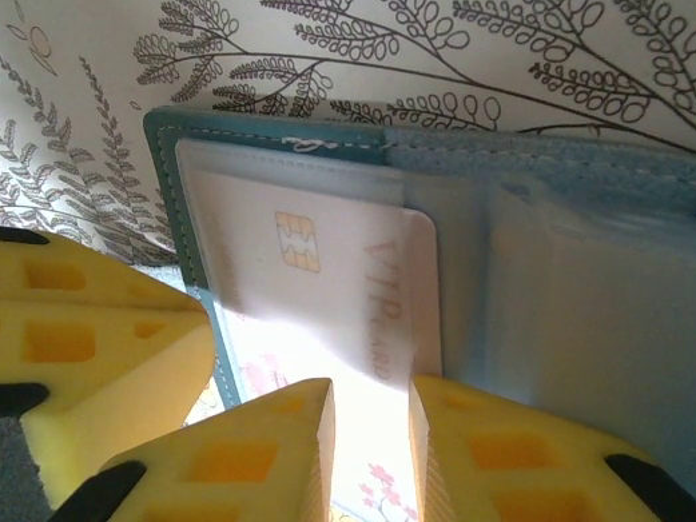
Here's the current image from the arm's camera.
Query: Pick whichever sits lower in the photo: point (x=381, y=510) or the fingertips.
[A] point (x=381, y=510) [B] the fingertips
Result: [A] point (x=381, y=510)
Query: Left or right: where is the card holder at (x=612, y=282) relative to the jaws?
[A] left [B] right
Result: [B] right
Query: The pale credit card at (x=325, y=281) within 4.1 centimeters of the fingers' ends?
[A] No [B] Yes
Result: [B] Yes
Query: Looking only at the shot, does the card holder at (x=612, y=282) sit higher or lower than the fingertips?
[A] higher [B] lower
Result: [A] higher
